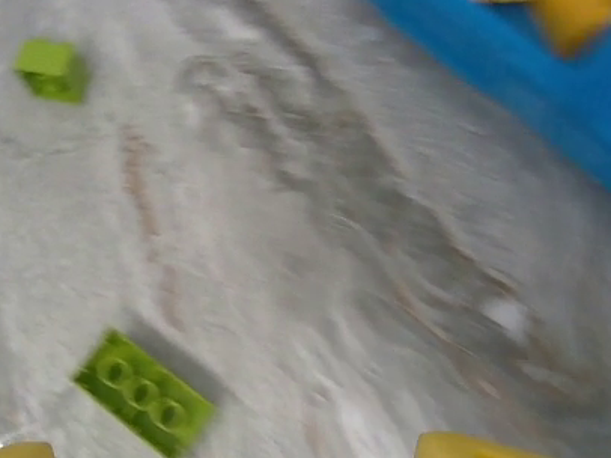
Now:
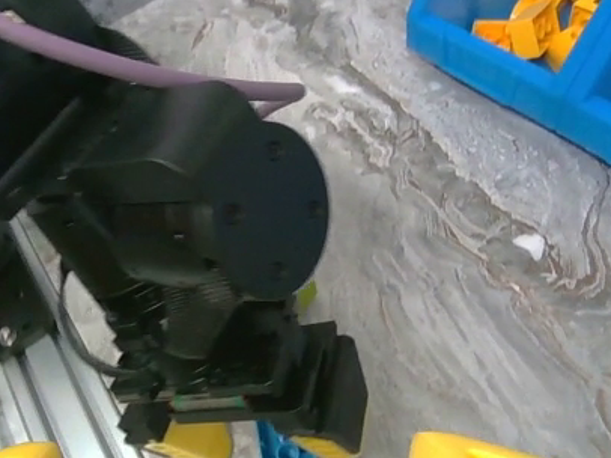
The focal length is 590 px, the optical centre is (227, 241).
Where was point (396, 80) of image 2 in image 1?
[313, 20]
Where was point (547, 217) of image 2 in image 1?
[526, 270]
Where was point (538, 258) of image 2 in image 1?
[516, 338]
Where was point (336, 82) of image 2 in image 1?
[224, 18]
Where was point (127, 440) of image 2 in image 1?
out of view
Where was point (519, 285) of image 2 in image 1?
[493, 384]
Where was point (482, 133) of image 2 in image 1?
[437, 122]
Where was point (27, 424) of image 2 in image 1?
out of view
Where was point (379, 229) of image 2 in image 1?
[301, 291]
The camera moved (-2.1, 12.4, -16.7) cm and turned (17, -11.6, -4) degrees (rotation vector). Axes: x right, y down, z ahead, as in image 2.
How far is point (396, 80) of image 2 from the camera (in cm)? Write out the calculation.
Match in image 1: (313, 20)
Lens distortion: small
Corrected for the turn = (313, 20) rotated by (-17, 11.6, 4) degrees = (441, 209)
Shift in y = 209 − 80 = 129 px
Pixels from centre = 209 − 241 = -32 px
Depth = (focal length × move down − pixels from centre × move ahead) ÷ shift = (590 × 12.4 − (-32) × (-16.7)) ÷ 129 = (7316 − 534.4) ÷ 129 = 6781.6 ÷ 129 = 52.6 cm
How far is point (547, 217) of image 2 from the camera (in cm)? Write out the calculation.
Match in image 1: (526, 270)
Lens distortion: small
Corrected for the turn = (526, 270) rotated by (-17, 11.6, 4) degrees = (717, 504)
Shift in y = 504 − 217 = 287 px
Pixels from centre = 504 − 241 = 263 px
Depth = (focal length × move down − pixels from centre × move ahead) ÷ shift = (590 × 12.4 − 263 × (-16.7)) ÷ 287 = (7316 − (-4392.1)) ÷ 287 = 11708.1 ÷ 287 = 40.8 cm
